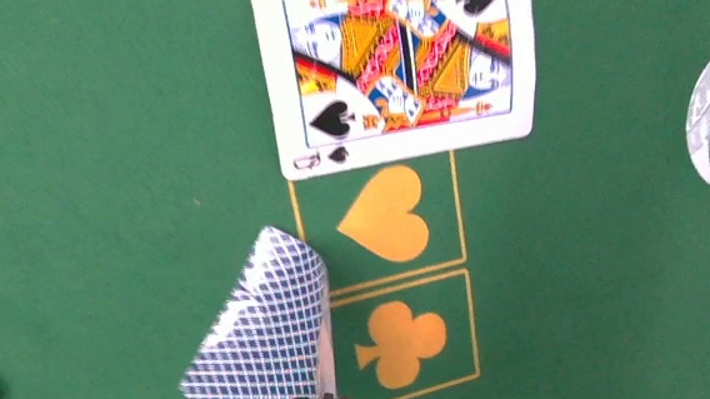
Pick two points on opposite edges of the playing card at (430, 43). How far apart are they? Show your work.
Real span ≈ 8.5 cm
Opposite edges: (265, 73), (531, 26)
Span in pixels = √((531 − 265)² + (73 − 26)²) = 270 px
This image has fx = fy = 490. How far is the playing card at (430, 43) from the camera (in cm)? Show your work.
Depth = focal length × real span ÷ span in pixels = 490 × 8.5 ÷ 270 = 15.4 cm
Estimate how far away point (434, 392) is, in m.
0.179
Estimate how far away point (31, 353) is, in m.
0.147
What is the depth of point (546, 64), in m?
0.161
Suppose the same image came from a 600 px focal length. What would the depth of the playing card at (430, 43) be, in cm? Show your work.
Depth = focal length × real span ÷ span in pixels = 600 × 8.5 ÷ 270 = 18.9 cm
